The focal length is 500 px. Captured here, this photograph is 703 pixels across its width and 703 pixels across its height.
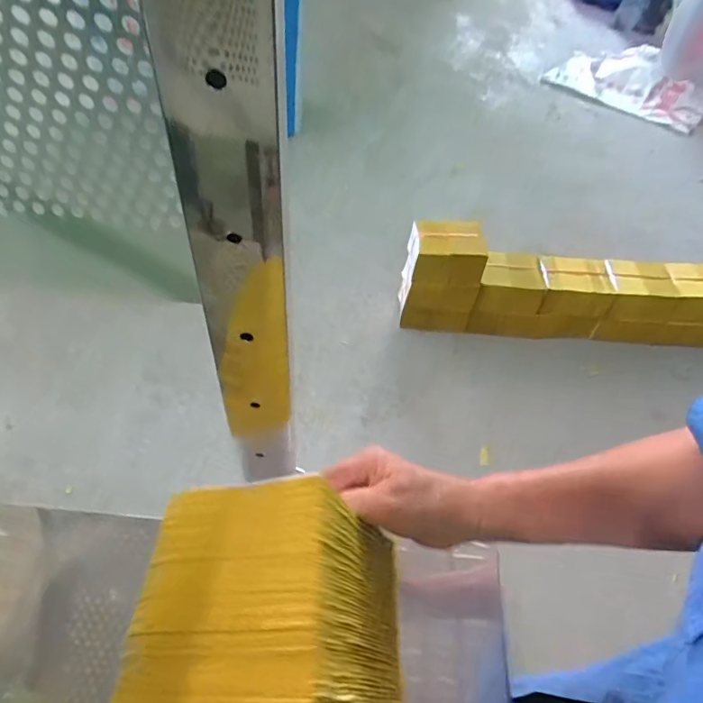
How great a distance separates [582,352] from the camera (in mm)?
1763

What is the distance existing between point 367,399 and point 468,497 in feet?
3.718

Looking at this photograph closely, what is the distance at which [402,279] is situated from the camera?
1.717 metres

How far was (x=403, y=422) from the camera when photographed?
1.499 metres

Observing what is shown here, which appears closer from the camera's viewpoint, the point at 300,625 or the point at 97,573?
the point at 300,625

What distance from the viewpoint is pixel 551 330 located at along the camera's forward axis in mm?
1736

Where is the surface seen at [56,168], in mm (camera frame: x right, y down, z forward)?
(-276, -172, 471)

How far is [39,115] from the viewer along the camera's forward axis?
427 millimetres

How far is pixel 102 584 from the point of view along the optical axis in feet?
2.511

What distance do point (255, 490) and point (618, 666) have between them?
1.561 feet

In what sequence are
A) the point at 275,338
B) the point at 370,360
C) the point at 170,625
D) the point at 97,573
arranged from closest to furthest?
the point at 275,338, the point at 170,625, the point at 97,573, the point at 370,360

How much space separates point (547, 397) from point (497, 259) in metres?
0.488

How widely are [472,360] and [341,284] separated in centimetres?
50.8

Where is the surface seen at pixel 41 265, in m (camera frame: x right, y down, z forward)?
(-0.342, -0.095, 0.556)

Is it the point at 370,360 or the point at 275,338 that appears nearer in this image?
the point at 275,338

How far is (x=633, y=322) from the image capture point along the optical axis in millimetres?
1708

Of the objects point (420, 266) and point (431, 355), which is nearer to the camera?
point (420, 266)

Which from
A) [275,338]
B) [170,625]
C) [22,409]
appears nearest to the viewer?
[275,338]

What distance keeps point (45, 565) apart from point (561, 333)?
5.264 ft

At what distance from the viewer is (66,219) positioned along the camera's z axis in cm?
50.7

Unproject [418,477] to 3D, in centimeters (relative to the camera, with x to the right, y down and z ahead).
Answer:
(4.9, 9.2, 36.6)

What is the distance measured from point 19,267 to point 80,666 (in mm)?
552

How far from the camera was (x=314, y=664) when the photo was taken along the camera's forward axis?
0.253 meters
